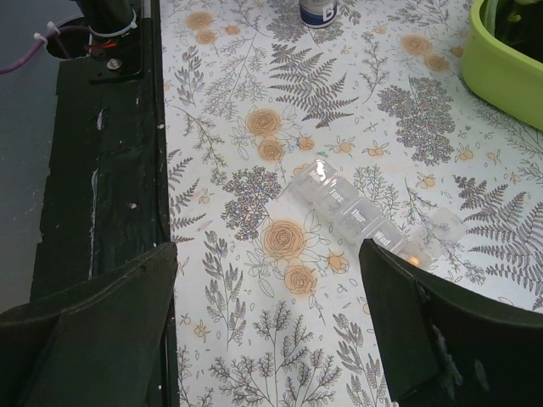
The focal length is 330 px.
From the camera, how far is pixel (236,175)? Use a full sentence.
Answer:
The depth of pixel (236,175) is 354 millimetres.
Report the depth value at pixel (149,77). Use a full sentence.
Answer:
Measured from the camera, pixel (149,77) is 430 millimetres away.
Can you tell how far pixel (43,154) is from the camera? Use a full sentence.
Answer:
Judging by eye, pixel (43,154) is 377 millimetres from the camera.
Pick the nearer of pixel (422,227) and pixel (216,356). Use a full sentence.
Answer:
Comparing how far pixel (422,227) and pixel (216,356) are from the camera, the nearer is pixel (216,356).
